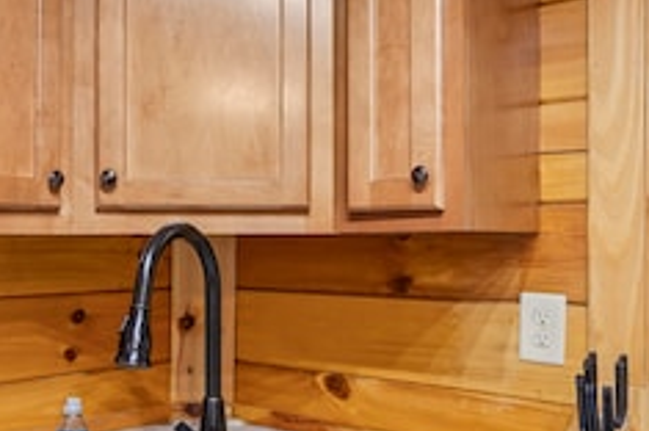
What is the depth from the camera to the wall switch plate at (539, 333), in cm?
149.9
